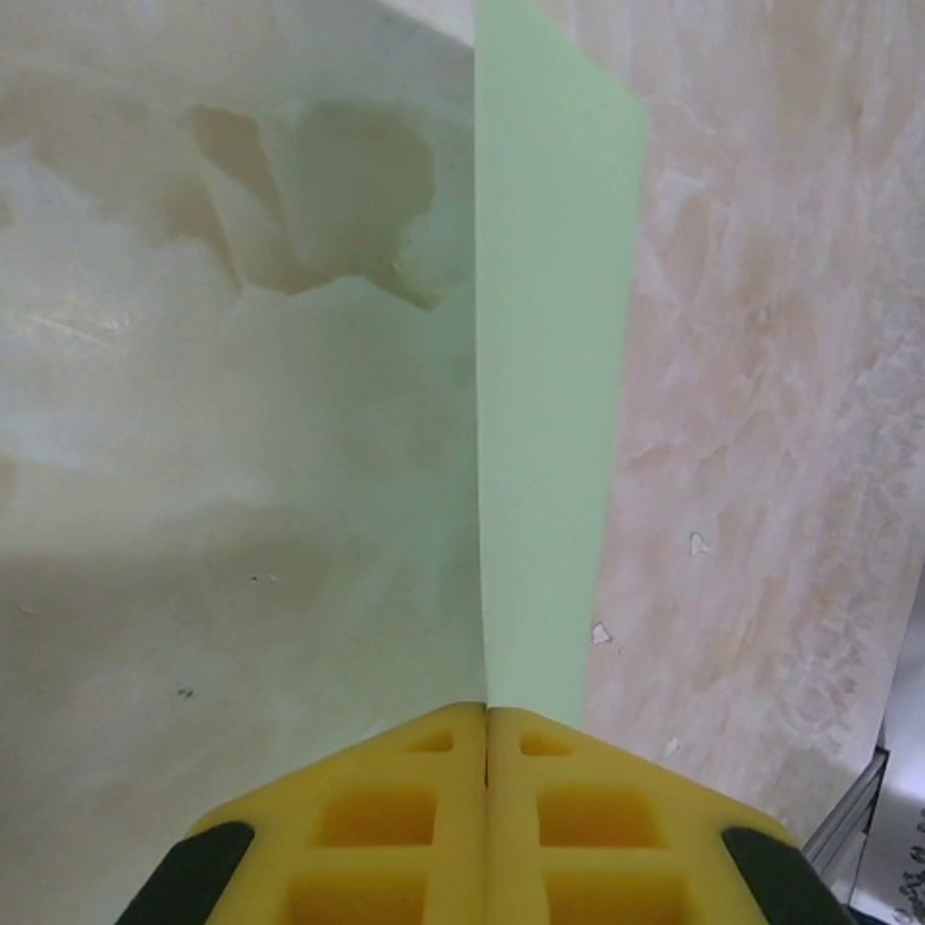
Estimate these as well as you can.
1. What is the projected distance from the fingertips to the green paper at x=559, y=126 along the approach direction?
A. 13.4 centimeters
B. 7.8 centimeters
B. 7.8 centimeters
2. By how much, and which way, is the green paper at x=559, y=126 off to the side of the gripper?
1.3 centimeters to the right
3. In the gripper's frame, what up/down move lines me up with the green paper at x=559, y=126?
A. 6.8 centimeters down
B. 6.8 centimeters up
B. 6.8 centimeters up
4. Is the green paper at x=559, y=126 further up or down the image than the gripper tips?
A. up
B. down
A. up
